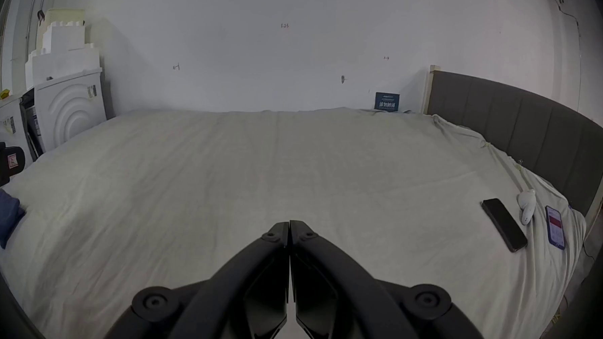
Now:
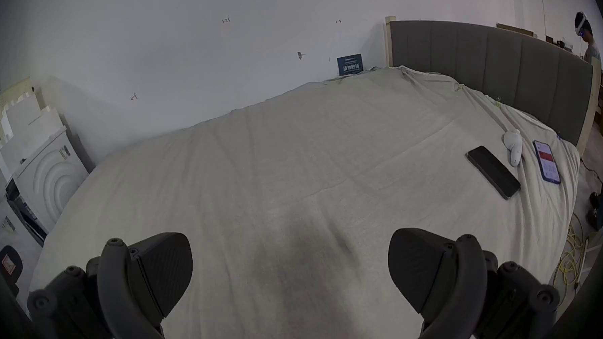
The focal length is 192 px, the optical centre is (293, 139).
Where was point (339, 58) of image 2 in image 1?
[378, 93]
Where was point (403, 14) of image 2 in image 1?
[447, 67]
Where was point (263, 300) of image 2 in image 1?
hidden
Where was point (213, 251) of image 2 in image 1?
[207, 218]
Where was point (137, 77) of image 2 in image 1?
[186, 50]
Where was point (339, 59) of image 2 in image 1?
[377, 94]
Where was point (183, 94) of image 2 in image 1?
[223, 80]
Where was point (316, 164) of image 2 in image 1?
[335, 172]
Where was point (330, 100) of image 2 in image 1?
[361, 126]
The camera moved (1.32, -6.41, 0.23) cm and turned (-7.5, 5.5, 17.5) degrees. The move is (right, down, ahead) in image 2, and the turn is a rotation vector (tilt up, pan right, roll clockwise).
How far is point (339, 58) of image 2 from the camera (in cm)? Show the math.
Same point in image 1: (378, 93)
Lens distortion: too large to triangulate
Depth by eye: about 106.8 cm
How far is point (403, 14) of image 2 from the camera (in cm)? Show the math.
Same point in image 1: (447, 67)
Lens distortion: too large to triangulate
Depth by eye: about 102.0 cm
